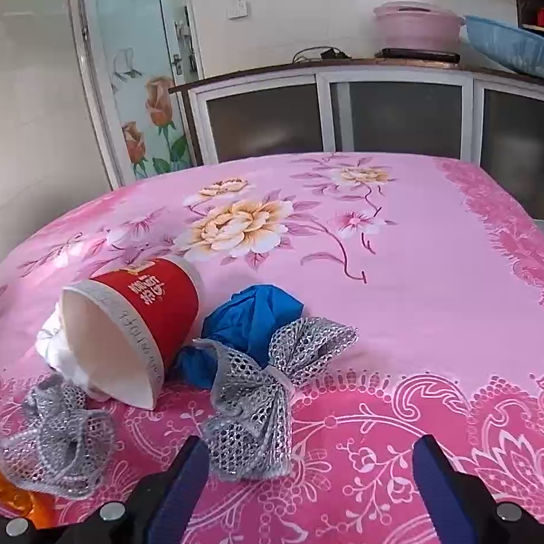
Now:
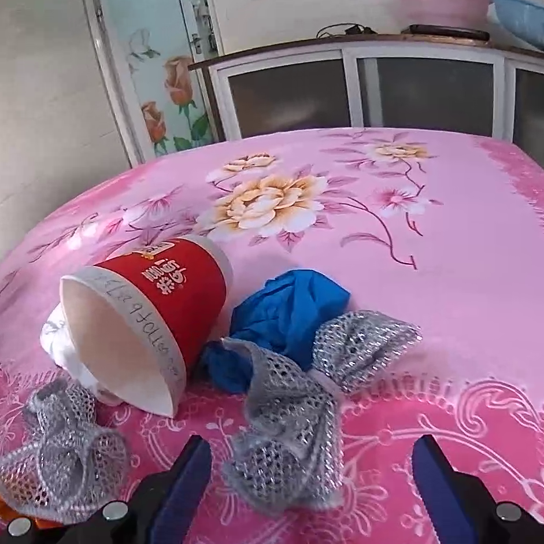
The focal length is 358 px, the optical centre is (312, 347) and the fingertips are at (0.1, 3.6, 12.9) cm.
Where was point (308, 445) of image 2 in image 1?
[263, 425]
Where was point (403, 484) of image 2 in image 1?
[345, 460]
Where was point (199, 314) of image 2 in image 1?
[176, 322]
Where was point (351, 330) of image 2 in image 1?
[301, 334]
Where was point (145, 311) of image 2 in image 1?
[131, 317]
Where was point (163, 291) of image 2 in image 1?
[146, 301]
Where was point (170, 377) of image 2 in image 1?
[151, 374]
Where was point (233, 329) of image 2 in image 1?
[204, 334]
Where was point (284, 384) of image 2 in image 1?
[243, 375]
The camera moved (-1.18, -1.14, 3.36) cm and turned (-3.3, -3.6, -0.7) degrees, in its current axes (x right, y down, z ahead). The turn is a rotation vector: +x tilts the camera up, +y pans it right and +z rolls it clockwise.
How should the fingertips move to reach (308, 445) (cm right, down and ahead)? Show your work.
In image 1: (263, 425)
Lens distortion: small
Corrected for the turn = (263, 425) rotated by (3.3, 3.6, 0.7) degrees = (285, 403)
Shift in y = 403 - 445 = -42 px
Pixels from centre = 403 - 347 = 56 px
Depth = (focal length * move down - pixels from centre * move ahead) / shift = (358 * (-1.14) - 56 * 3.36) / (-42) = (-408.12 - 188.16) / (-42) = -596.28 / (-42) = 14.2 cm
Right of the camera = (x - centre x) * depth / focal length = (308 - 312) * 14.2 / 358 = -0.2 cm
Down from the camera = (y - centre y) * depth / focal length = (445 - 347) * 14.2 / 358 = 3.9 cm
Offset = (right, down, depth) - fingertips = (-0.2, 3.9, 14.2) - (0.1, 3.6, 12.9) = (-0.3, 0.3, 1.3) cm
Would closing now pinch that exact spot? maybe
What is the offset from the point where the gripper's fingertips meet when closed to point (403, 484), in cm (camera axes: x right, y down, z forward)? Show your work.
In image 1: (345, 460)
Lens distortion: too large to triangulate
Depth ≈ 14.0 cm
Right of the camera ≈ 3.9 cm
Down from the camera ≈ 5.8 cm
Offset = (right, down, depth) - fingertips = (3.9, 5.8, 14.0) - (0.1, 3.6, 12.9) = (3.8, 2.2, 1.1) cm
Would closing now pinch that exact spot? no
